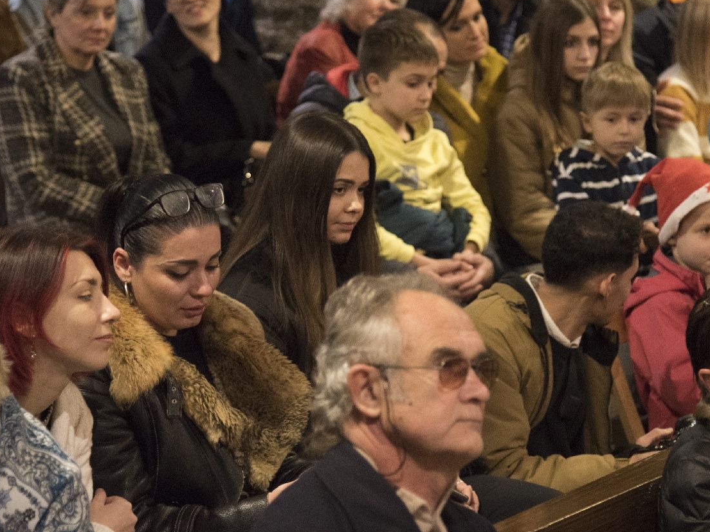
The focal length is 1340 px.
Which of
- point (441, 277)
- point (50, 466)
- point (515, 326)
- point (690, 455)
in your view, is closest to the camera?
point (50, 466)

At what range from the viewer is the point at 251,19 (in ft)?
20.2

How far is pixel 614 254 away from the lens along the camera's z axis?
10.9 ft

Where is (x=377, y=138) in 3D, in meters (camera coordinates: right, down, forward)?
(0.07, -0.41, 4.29)

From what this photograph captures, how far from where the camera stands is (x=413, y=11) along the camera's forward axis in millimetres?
4630

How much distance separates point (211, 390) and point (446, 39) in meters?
2.57

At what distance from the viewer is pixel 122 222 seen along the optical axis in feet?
9.51

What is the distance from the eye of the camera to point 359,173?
337 cm

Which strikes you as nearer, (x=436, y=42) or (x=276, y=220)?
(x=276, y=220)

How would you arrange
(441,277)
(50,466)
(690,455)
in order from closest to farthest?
(50,466)
(690,455)
(441,277)

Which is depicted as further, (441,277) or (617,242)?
(441,277)

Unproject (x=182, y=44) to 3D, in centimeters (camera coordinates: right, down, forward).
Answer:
(-62, -80, 486)

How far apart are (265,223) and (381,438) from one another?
132 centimetres

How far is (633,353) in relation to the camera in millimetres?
3620

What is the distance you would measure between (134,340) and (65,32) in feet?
6.36

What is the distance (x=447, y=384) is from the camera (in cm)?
210

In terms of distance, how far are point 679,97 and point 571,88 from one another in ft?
1.64

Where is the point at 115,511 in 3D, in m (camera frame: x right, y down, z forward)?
(-0.45, 0.46, 2.51)

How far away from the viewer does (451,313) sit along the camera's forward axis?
2174mm

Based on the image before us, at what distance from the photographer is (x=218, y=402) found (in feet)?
9.01

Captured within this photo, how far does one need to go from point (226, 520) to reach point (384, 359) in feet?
2.29

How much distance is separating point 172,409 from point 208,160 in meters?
2.20

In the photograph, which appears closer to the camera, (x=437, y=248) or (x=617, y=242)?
(x=617, y=242)
